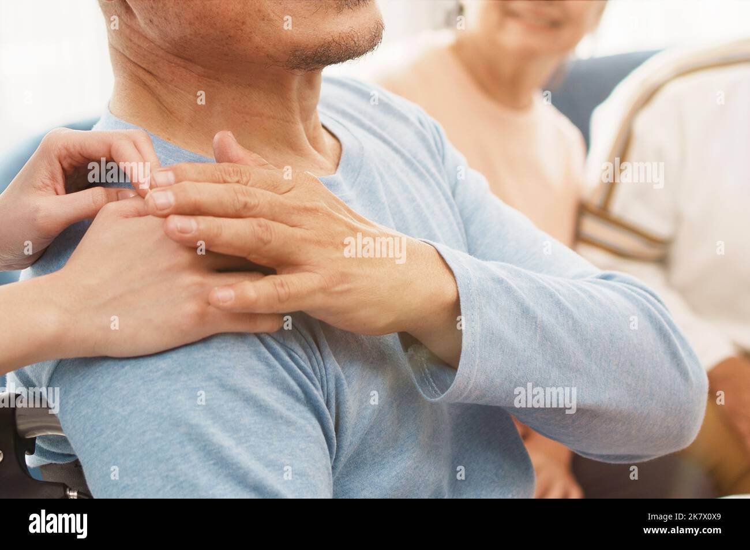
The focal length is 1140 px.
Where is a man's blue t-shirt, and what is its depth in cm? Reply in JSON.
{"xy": [379, 384], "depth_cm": 68.9}
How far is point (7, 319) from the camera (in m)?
0.596
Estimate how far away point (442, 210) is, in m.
0.809
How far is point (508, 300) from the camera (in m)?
0.687
